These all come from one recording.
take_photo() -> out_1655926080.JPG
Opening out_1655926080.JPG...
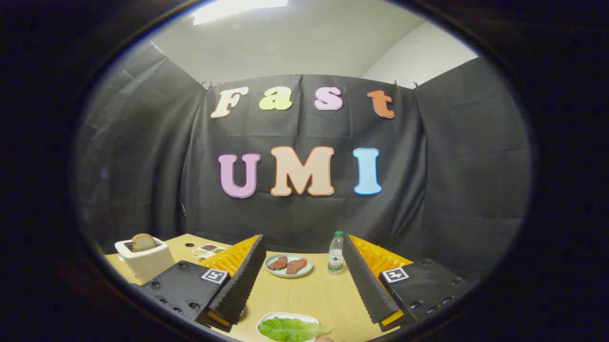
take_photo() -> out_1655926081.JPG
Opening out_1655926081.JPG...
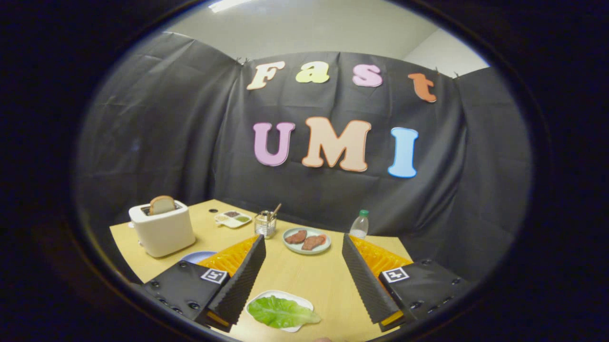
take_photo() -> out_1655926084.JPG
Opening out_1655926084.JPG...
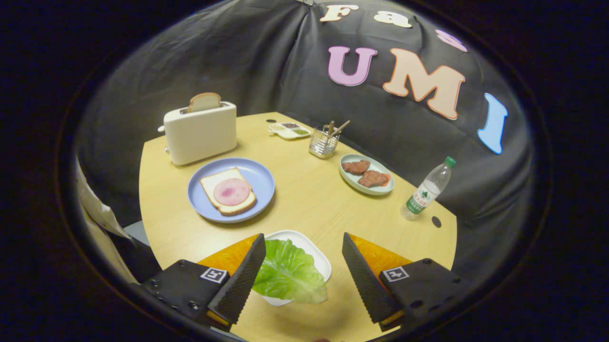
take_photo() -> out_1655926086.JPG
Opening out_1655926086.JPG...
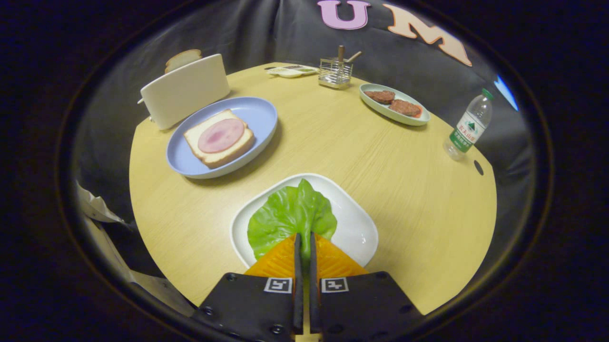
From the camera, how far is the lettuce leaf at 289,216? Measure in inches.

6.2 inches

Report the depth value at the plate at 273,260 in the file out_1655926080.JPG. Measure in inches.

23.2 inches

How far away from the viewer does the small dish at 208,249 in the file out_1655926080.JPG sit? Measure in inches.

22.6 inches

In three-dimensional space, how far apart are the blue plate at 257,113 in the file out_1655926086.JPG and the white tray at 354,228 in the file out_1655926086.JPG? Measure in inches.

10.9 inches

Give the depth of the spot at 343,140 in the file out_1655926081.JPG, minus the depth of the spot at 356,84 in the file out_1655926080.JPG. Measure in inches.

-5.0 inches

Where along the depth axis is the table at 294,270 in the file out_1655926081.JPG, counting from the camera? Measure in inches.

16.4 inches

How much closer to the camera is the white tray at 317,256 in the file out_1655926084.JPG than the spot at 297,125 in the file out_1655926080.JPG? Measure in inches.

26.1 inches

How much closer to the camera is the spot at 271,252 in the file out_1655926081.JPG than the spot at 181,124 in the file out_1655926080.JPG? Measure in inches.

13.2 inches

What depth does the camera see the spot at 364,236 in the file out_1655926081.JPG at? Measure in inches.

18.9 inches

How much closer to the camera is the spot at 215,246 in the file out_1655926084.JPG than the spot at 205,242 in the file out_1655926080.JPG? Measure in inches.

17.4 inches

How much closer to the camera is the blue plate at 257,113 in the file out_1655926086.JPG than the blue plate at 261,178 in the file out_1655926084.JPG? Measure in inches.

4.4 inches

